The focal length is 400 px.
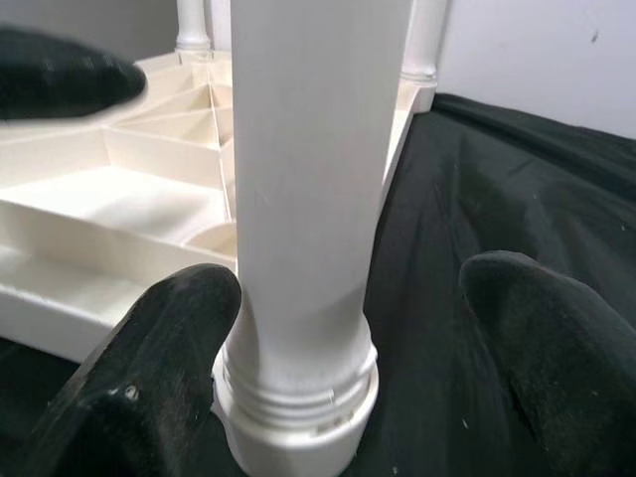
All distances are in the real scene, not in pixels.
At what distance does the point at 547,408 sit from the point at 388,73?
7.2 cm

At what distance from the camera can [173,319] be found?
0.224 feet

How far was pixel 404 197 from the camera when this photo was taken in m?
0.336

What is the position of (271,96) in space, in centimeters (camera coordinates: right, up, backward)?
(-0.9, 2.7, -8.1)

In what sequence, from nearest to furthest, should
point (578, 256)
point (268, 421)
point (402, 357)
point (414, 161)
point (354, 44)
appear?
point (354, 44) < point (268, 421) < point (402, 357) < point (578, 256) < point (414, 161)

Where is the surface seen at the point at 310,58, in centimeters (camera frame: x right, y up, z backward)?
(-0.1, 3.3, -7.6)

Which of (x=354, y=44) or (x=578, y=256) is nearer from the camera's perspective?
(x=354, y=44)

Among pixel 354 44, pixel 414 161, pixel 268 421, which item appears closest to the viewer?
pixel 354 44

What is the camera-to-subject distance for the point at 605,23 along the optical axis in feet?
1.484

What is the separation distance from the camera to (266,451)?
0.113 meters

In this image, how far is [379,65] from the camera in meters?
0.084

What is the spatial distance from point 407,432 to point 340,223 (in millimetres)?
101

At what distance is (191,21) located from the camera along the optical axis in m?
0.588

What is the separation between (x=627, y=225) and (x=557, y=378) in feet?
1.151

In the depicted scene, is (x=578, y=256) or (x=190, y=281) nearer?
(x=190, y=281)

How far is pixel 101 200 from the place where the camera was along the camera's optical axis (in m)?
0.275

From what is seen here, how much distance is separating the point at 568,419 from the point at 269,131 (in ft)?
0.245

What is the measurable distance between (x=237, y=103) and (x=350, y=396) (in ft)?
0.286

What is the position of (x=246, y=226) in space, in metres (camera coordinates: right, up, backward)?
(-0.017, 0.001, -0.096)

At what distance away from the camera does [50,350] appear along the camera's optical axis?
15.8 cm

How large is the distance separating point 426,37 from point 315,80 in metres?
0.503

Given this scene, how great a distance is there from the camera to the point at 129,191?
0.289m

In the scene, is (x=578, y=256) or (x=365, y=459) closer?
(x=365, y=459)
